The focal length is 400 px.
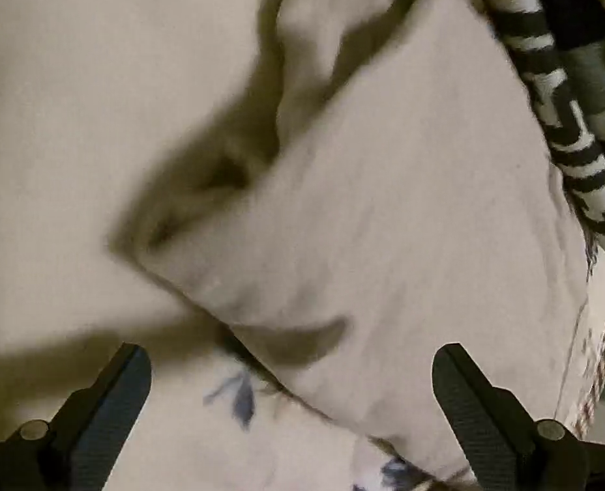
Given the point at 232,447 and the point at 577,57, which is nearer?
the point at 232,447

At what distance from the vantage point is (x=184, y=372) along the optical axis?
0.425 ft

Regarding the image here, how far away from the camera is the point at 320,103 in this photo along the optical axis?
0.470 feet

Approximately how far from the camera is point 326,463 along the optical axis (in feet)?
0.55

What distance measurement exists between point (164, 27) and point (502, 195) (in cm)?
22.7

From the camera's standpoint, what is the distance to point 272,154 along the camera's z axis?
14.5 cm

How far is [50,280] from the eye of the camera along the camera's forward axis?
103 mm

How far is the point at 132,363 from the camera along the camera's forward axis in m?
0.10

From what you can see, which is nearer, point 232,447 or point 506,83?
point 232,447

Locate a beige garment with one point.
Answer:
(404, 211)

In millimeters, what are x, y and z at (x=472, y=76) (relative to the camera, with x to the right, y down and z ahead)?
(111, -108, 227)

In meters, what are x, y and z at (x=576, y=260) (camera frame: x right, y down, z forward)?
(0.280, 0.017, 0.340)

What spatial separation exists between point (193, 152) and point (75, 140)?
0.04m

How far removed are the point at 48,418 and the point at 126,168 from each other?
0.283ft

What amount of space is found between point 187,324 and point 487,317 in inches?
7.38

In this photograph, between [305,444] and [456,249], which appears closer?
[305,444]

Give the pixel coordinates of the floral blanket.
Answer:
[59, 88]

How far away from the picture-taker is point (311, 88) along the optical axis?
0.14m

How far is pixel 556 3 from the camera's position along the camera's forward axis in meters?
0.24
